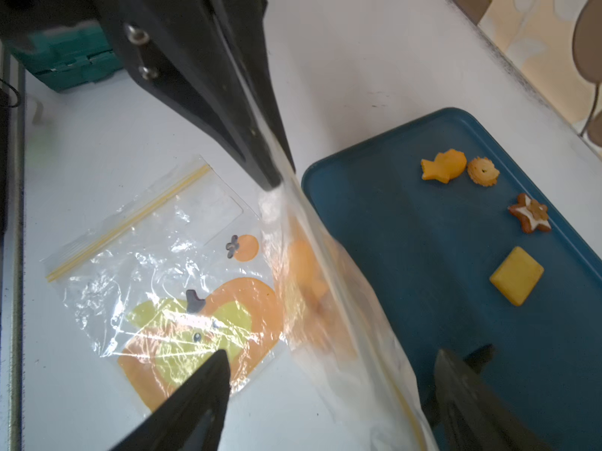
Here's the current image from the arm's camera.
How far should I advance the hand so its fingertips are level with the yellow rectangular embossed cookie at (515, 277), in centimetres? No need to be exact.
16 cm
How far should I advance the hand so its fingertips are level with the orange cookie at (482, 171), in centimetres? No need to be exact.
26 cm
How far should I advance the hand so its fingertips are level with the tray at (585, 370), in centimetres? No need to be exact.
10 cm
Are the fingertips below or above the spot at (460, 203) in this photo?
below
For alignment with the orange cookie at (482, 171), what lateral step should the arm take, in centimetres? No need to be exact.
right: 19 cm
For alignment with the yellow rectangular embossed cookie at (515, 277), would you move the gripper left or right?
right
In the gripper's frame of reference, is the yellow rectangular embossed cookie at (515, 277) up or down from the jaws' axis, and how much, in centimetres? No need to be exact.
down: 8 cm
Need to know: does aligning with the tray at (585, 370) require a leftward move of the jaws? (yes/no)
no
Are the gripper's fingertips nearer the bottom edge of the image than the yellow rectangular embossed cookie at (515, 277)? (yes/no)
yes
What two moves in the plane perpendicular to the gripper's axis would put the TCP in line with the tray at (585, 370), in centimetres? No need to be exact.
right: 25 cm, then down: 14 cm
